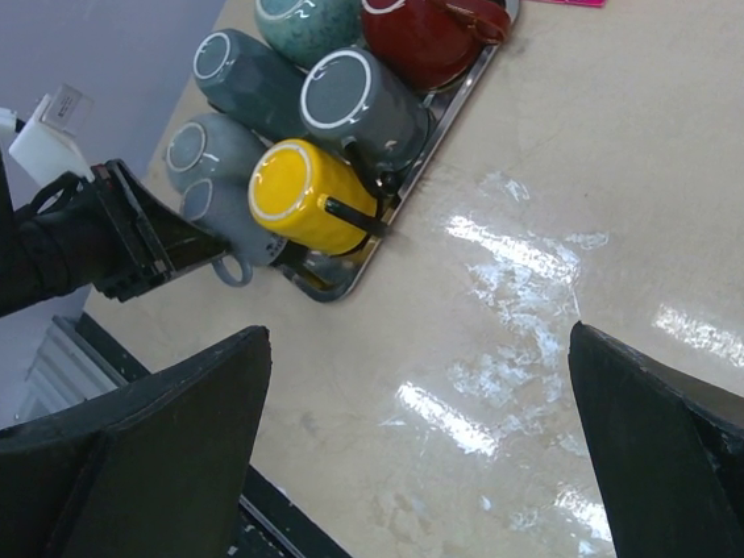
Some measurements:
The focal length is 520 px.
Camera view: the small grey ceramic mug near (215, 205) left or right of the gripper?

Confirmed: left.

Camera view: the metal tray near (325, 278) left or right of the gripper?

Confirmed: left.

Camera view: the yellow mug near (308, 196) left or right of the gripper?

Confirmed: left.

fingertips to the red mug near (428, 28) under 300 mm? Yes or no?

no

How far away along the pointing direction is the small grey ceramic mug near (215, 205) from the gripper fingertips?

Approximately 26.0 cm.

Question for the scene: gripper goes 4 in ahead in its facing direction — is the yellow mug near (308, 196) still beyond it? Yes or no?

yes

